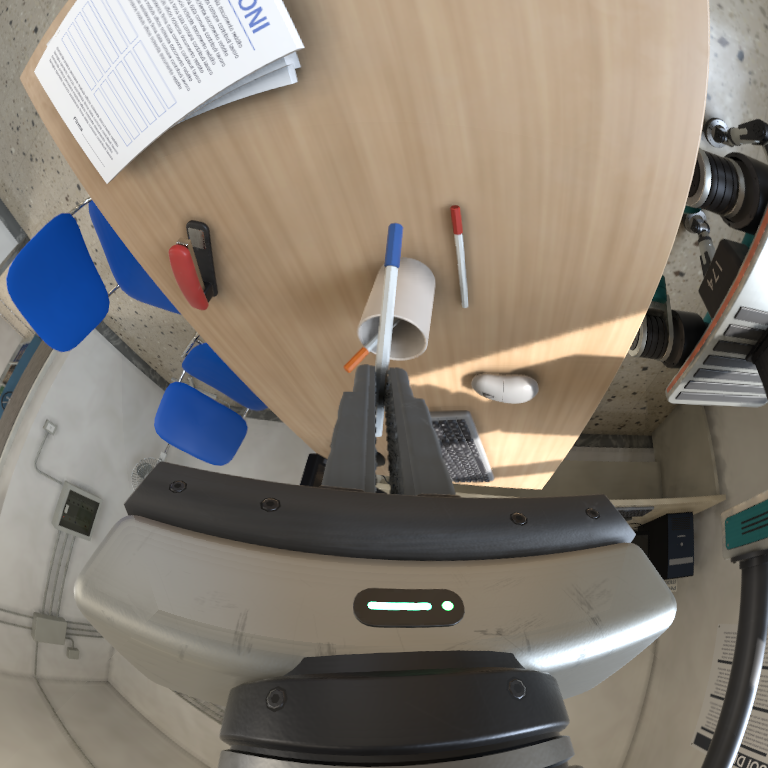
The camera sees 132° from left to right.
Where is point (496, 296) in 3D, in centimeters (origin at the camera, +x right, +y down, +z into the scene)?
(13.9, -10.8, 38.6)

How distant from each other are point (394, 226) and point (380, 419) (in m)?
0.128

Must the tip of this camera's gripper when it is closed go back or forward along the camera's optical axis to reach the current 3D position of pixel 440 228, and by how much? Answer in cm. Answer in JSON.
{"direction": "forward", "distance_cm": 11.5}

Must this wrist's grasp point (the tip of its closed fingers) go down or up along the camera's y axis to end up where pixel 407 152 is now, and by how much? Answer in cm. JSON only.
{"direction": "up", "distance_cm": 21.4}

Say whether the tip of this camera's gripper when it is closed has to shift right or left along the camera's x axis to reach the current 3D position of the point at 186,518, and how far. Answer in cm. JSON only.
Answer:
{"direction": "left", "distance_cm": 4.0}

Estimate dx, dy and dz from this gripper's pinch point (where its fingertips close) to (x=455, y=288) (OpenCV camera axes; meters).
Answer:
(0.090, -0.117, 0.183)

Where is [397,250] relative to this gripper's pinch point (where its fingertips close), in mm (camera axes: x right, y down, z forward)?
(11, -88, -1)

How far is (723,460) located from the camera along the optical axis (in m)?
1.065

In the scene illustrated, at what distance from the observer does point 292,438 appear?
8.770ft

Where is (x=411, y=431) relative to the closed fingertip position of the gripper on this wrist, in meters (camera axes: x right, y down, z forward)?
(0.013, 0.018, -0.079)

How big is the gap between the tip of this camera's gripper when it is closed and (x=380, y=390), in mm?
5

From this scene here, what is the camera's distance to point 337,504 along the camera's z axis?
0.072 m

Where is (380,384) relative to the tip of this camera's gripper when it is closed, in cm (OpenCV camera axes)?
(0.0, 0.0, -0.3)

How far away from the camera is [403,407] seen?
15.0 cm

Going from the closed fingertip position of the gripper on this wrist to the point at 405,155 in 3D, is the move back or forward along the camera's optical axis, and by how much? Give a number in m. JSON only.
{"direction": "forward", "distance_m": 0.051}

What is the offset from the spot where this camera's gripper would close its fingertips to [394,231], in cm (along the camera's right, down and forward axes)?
(0.9, -10.2, -0.2)

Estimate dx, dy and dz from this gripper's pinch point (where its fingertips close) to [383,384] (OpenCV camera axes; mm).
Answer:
(2, 0, -3)

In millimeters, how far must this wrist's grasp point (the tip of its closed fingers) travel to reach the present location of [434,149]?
222
